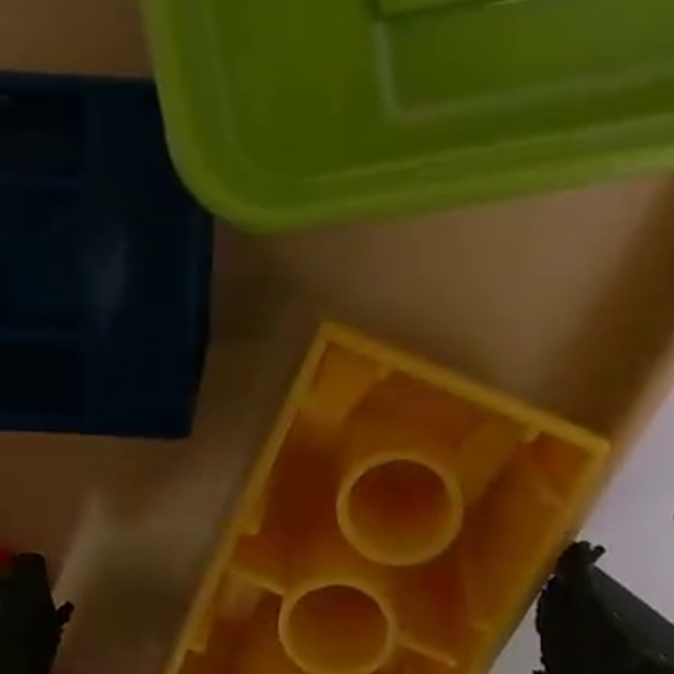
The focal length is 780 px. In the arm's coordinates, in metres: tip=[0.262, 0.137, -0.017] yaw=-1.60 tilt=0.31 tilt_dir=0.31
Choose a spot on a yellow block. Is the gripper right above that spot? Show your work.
Yellow block: at (340, 621)
Where the gripper would land: (291, 601)
Gap right in the image ~ 0.007 m
Gap up in the image ~ 0.001 m
Image right, in the arm's axes = (cos(yaw), sin(yaw)) = (cos(-1.60), sin(-1.60)) = (-0.029, -1.000)
Image up, in the arm's axes = (-sin(yaw), cos(yaw)) = (1.000, -0.029)
Move = gap right * image right + gap up * image up = 0.007 * (-0.029, -1.000) + 0.001 * (1.000, -0.029) = (0.001, -0.007) m
New position = tip + move = (0.262, 0.137) + (0.001, -0.007) = (0.263, 0.130) m
Distance to move = sqrt(0.001**2 + (-0.007)**2) = 0.007 m
Lined up (within 0.02 m)? 0.007 < 0.02, so yes
